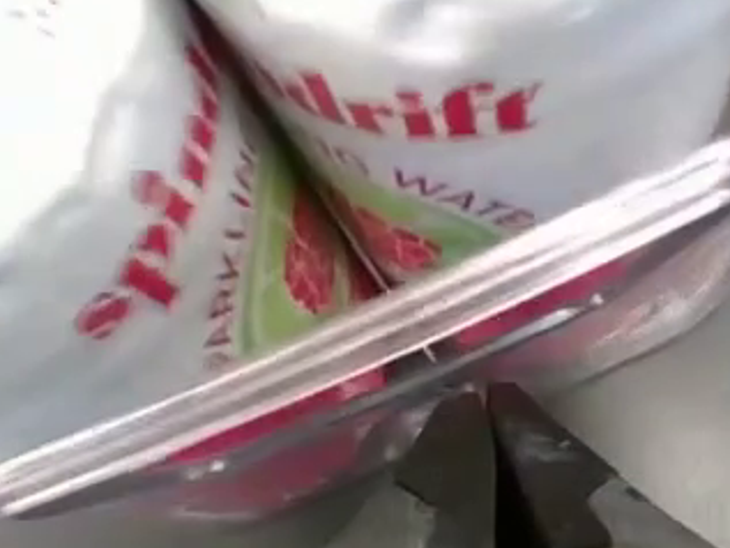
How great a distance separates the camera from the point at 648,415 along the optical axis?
15.1cm

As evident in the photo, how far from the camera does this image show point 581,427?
0.508 ft

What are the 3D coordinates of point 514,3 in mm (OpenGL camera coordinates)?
(13, 23, -65)

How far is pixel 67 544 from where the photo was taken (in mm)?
173

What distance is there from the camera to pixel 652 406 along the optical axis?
152mm

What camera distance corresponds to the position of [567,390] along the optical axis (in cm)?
15.8

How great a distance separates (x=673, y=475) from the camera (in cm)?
14.6

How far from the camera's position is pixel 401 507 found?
0.068 meters

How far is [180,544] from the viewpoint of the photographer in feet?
0.546

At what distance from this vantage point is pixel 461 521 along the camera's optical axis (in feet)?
0.215
